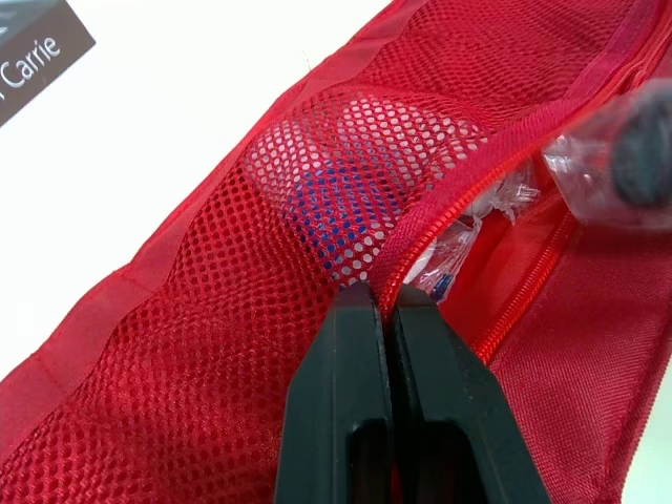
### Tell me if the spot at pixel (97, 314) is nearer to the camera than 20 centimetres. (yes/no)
Yes

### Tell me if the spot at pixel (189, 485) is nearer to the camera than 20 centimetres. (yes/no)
Yes

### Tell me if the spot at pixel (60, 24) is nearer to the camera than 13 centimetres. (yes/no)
No

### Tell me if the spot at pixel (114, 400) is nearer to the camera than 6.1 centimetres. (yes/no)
No

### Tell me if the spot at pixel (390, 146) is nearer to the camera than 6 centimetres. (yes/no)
No

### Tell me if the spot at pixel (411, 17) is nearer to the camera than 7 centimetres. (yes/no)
No

